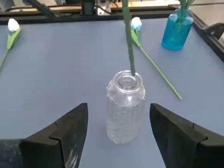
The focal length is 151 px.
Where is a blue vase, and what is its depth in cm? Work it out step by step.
Position in the image: (177, 28)
Edges: (166, 25), (189, 32)
Span in pixels = √((189 - 166)² + (32 - 25)²) = 24 px
True span ≈ 6.4 cm
Depth = focal length · true span / span in pixels = 151 · 6.4 / 24 = 40.3 cm
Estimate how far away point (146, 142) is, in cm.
26.7
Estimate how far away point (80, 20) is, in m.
0.561
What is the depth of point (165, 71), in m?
0.387
